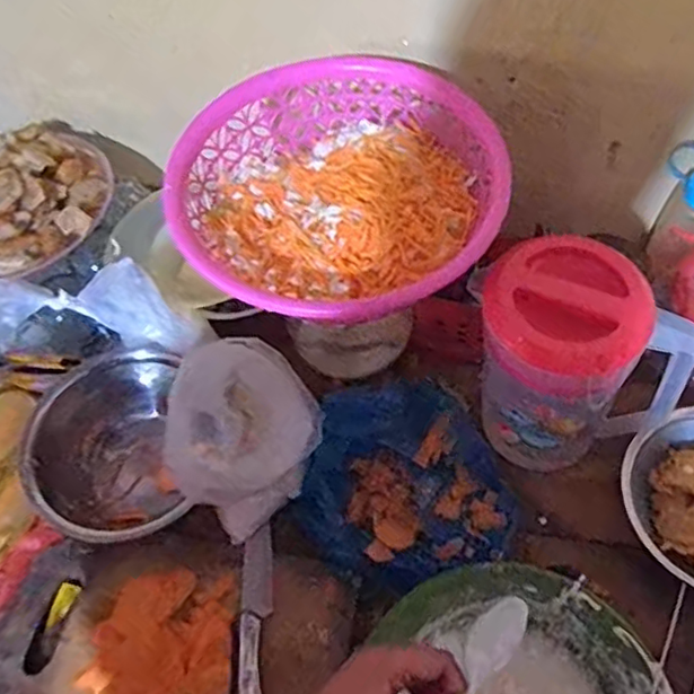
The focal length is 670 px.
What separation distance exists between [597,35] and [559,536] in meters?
0.46

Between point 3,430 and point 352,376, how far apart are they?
0.36m

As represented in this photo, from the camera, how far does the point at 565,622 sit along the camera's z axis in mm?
570

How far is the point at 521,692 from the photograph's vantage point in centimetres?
56.3

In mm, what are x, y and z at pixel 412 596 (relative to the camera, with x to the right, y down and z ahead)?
(55, 196, 558)

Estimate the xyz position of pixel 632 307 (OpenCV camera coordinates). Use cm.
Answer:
(21.2, -2.9, 48.2)

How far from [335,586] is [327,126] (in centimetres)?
41.9

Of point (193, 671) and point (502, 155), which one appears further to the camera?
point (193, 671)

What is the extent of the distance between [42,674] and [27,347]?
32.2cm

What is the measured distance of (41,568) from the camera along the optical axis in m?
0.68

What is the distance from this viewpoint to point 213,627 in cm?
61.8

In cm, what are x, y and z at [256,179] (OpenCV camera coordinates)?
(-7.7, -14.7, 58.5)

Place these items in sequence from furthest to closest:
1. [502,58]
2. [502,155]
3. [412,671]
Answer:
1. [502,58]
2. [502,155]
3. [412,671]

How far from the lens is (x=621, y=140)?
63.5cm

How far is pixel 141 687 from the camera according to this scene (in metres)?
0.60

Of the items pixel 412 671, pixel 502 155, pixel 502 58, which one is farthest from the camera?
pixel 502 58

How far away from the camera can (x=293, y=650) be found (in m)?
0.61

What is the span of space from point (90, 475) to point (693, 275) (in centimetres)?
61.2

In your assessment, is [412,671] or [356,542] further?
[356,542]

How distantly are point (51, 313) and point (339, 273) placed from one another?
38.0cm

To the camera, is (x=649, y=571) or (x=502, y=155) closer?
(x=502, y=155)

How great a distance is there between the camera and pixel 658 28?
525 mm

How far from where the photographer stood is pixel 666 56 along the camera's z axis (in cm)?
54.6
